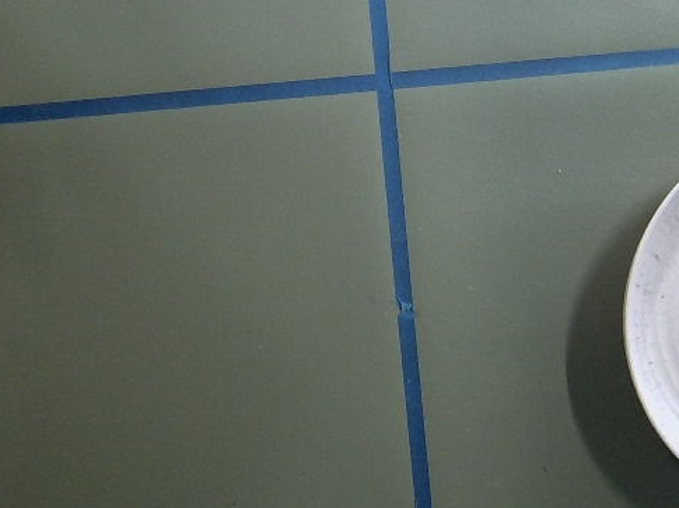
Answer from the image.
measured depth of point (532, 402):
38.7 cm.
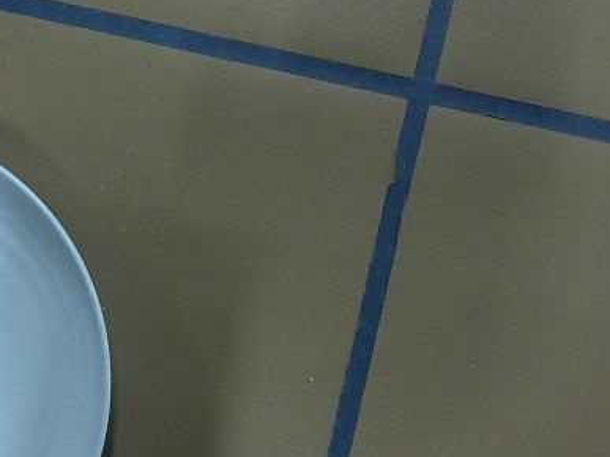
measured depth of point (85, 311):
31.8 cm.
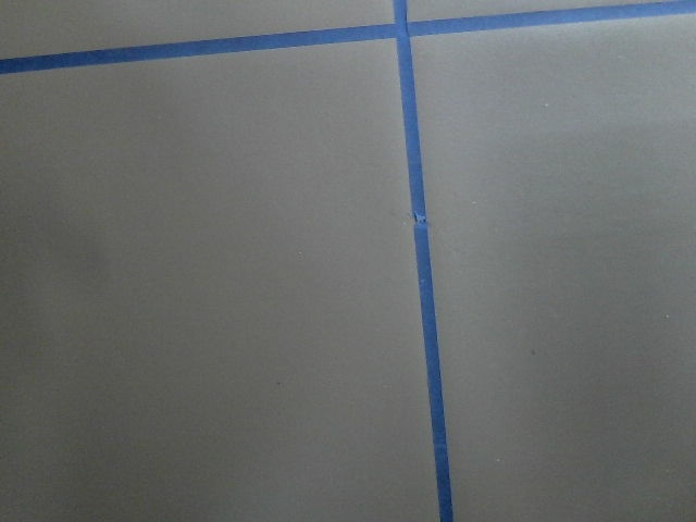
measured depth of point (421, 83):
35.7 cm.
